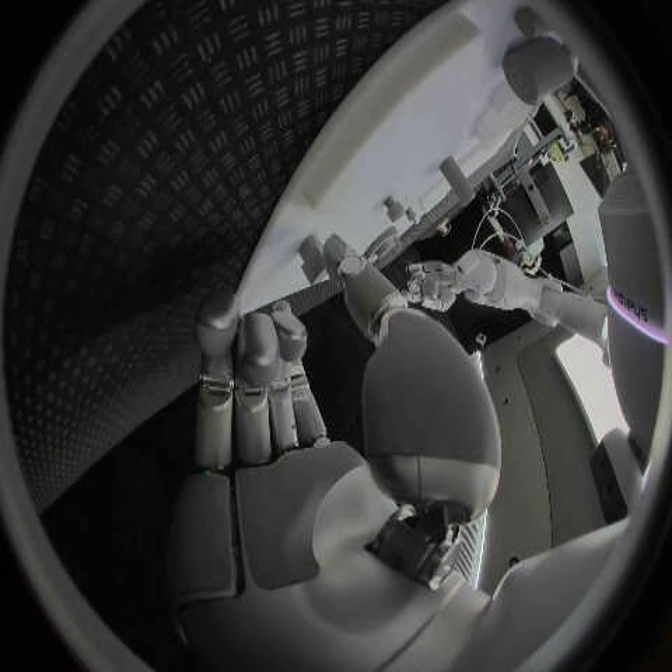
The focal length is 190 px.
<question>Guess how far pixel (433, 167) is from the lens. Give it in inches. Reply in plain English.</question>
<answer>The depth at pixel (433, 167) is 4.8in.</answer>
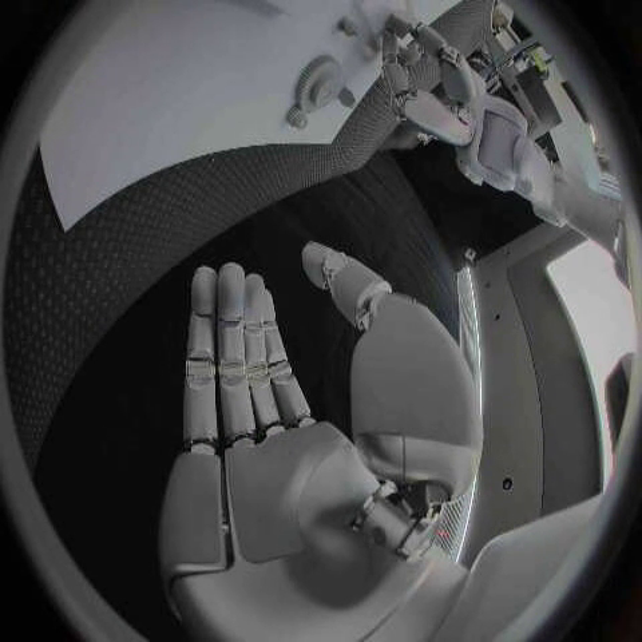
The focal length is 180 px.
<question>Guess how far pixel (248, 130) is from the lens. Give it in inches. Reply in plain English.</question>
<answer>The depth at pixel (248, 130) is 5.4in.</answer>
